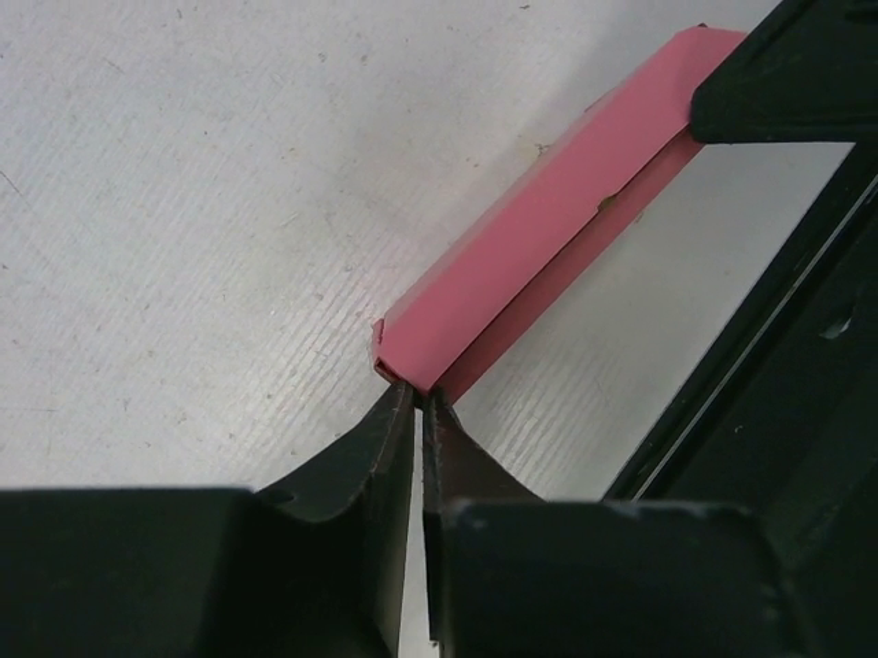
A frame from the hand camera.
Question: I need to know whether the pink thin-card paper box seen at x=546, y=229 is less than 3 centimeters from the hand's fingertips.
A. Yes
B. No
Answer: B

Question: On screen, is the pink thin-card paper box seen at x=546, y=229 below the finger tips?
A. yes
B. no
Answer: B

